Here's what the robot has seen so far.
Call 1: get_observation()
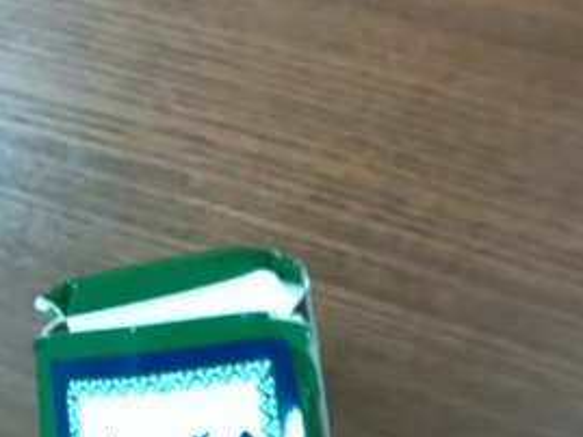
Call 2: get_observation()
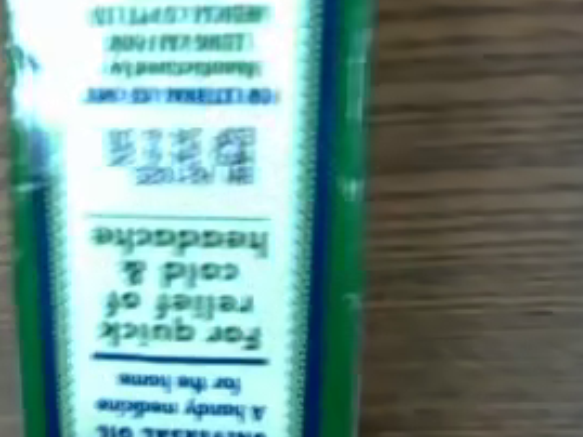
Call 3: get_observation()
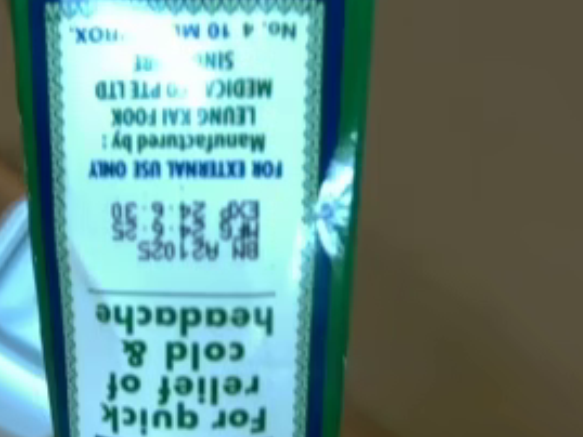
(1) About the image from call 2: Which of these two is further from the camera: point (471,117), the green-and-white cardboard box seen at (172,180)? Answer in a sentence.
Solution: Between point (471,117) and the green-and-white cardboard box seen at (172,180), the greater distance from the camera belongs to point (471,117).
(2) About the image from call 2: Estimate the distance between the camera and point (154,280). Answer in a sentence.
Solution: Seen from the camera, point (154,280) lies at a depth of 6.6 cm.
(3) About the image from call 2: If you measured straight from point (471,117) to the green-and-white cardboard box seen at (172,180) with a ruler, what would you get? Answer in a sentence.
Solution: Point (471,117) and the green-and-white cardboard box seen at (172,180) are 4.2 cm apart.
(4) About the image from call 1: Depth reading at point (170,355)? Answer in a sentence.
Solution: From the look of it, point (170,355) is 5.6 cm from the camera.
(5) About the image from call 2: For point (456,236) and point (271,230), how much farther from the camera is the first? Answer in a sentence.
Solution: Seen from the camera, point (456,236) lies further off than point (271,230) by about 2.6 cm.
